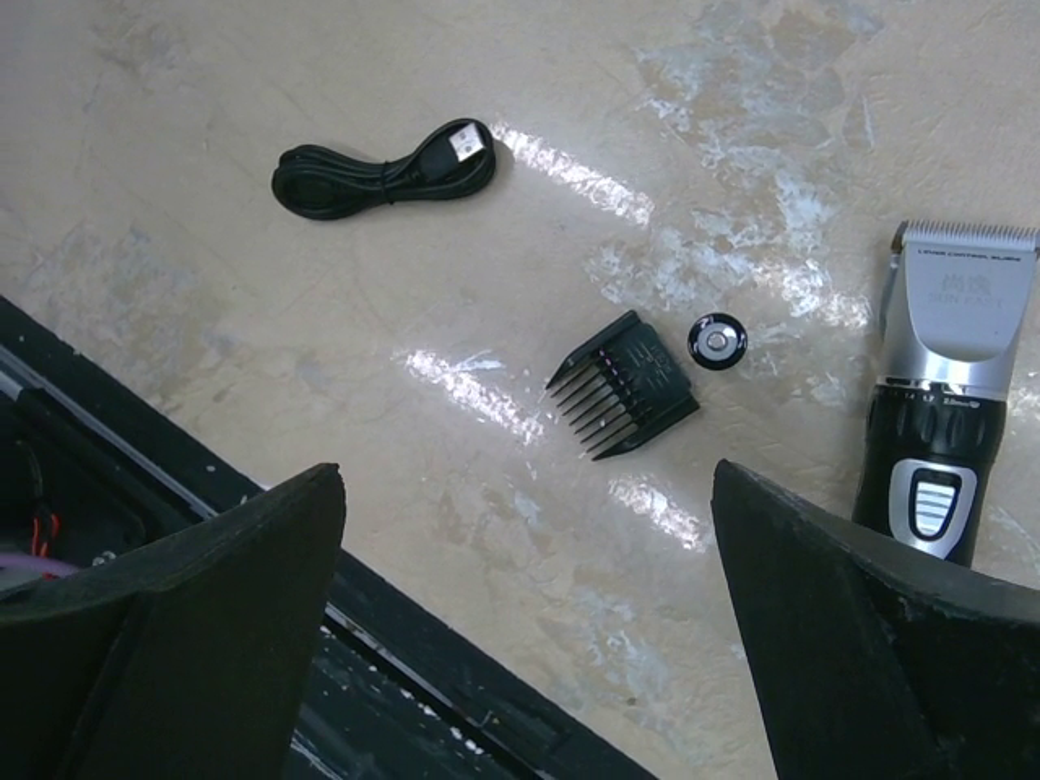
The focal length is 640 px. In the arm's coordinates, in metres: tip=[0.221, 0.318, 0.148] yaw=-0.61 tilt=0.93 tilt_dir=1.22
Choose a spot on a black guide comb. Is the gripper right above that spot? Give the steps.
Black guide comb: pixel (623, 390)
Spot straight below the gripper: (628, 444)
Error right in the picture ≈ -0.001 m
Error up in the picture ≈ 0.022 m
Picture right, in the arm's axes = (cos(yaw), sin(yaw)) = (cos(-0.61), sin(-0.61)) = (0.820, -0.573)
Picture up, in the arm's axes = (-sin(yaw), cos(yaw)) = (0.573, 0.820)
Move = error right * picture right + error up * picture up = -0.001 * (0.820, -0.573) + 0.022 * (0.573, 0.820) = (0.012, 0.019) m
New position = tip + move = (0.221, 0.318) + (0.012, 0.019) = (0.233, 0.337) m
Distance to move = sqrt(0.012^2 + 0.019^2) = 0.022 m
Lined up (within 0.02 m)? 0.022 >= 0.02, so no
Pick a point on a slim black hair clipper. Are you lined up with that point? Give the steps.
Slim black hair clipper: pixel (959, 285)
Spot straight below the gripper: (628, 444)
Error right in the picture ≈ 0.116 m
Error up in the picture ≈ 0.056 m
Picture right, in the arm's axes = (cos(yaw), sin(yaw)) = (cos(-0.61), sin(-0.61)) = (0.820, -0.573)
Picture up, in the arm's axes = (-sin(yaw), cos(yaw)) = (0.573, 0.820)
Move = error right * picture right + error up * picture up = 0.116 * (0.820, -0.573) + 0.056 * (0.573, 0.820) = (0.127, -0.021) m
New position = tip + move = (0.221, 0.318) + (0.127, -0.021) = (0.348, 0.297) m
Distance to move = sqrt(0.127^2 + (-0.021)^2) = 0.129 m
Lined up (within 0.02 m)? 0.129 >= 0.02, so no
